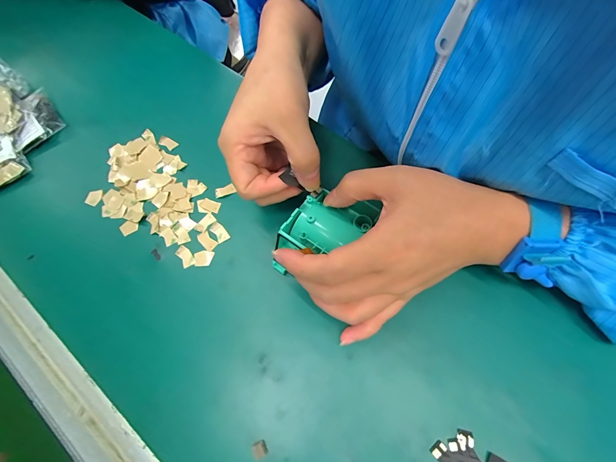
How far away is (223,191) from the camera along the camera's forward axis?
29.7cm

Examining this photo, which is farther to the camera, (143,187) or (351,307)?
(143,187)

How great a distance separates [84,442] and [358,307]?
0.220 m

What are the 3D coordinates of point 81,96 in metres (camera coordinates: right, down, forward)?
(-0.284, -0.168, 0.385)

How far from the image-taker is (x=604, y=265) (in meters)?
0.198

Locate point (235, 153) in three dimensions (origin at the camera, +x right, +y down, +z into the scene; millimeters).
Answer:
(-54, -58, 228)

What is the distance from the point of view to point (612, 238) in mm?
190

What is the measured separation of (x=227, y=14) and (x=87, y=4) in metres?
0.296

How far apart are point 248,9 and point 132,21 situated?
0.292 m

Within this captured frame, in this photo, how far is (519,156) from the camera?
0.188 meters

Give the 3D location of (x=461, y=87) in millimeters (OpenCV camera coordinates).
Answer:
(84, -79, 170)

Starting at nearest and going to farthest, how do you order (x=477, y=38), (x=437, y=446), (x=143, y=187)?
1. (x=477, y=38)
2. (x=437, y=446)
3. (x=143, y=187)

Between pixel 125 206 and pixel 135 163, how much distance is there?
0.050 m

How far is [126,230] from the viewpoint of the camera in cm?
28.5

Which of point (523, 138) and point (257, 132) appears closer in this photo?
point (523, 138)

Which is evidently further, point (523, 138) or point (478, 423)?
point (478, 423)

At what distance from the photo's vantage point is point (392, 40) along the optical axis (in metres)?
0.202

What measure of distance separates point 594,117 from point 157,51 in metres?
0.577

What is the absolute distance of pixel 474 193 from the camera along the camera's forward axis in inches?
7.91

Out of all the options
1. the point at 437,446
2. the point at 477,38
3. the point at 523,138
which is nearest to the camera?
the point at 477,38

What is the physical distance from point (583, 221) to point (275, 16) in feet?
0.915

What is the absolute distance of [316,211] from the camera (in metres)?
0.245

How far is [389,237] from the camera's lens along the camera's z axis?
18.9 centimetres
